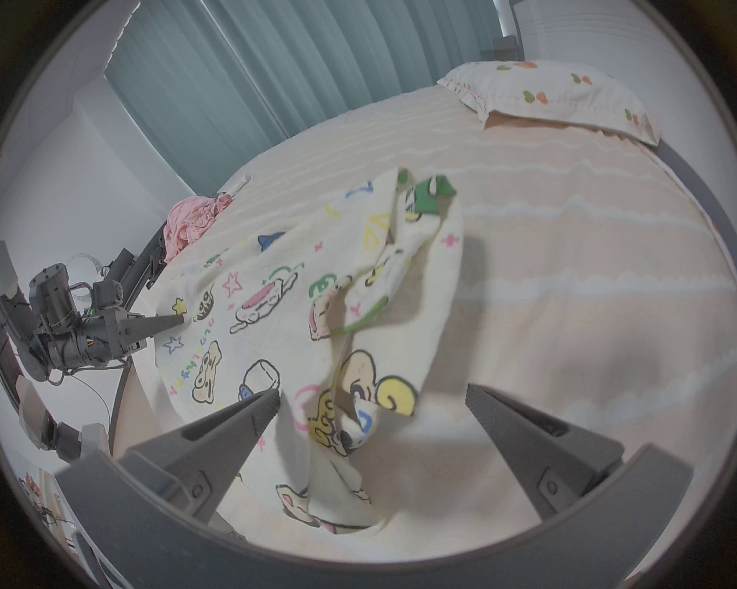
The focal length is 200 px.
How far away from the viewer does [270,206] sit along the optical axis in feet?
1.093

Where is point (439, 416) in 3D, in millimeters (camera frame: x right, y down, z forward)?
(36, 61, 87)

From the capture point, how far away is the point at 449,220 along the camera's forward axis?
8.9 cm

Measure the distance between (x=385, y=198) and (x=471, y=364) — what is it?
102mm

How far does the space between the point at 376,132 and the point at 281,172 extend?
0.279m

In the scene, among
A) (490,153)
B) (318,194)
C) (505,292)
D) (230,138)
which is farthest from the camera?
(230,138)

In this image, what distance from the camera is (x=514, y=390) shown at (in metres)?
0.079

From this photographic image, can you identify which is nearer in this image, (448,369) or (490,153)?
(448,369)

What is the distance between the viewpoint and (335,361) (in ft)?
0.283

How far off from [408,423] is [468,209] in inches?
6.43

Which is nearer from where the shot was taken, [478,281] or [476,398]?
[476,398]

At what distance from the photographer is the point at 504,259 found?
11.6 cm

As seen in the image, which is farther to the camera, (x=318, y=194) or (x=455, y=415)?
(x=318, y=194)

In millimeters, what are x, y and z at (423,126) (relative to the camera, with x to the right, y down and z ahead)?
(106, -322, 302)

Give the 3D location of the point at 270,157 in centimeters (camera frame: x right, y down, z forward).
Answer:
(-49.4, -69.9, 82.0)

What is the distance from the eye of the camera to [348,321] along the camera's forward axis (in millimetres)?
90

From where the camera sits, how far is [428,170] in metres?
0.203

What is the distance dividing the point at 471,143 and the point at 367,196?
0.225 meters

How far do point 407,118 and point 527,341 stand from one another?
0.526 meters

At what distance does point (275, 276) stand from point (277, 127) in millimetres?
1815

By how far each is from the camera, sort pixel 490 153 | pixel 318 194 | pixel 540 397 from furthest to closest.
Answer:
pixel 318 194 > pixel 490 153 > pixel 540 397

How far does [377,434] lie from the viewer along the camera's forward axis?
0.303ft

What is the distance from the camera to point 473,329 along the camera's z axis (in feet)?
0.338
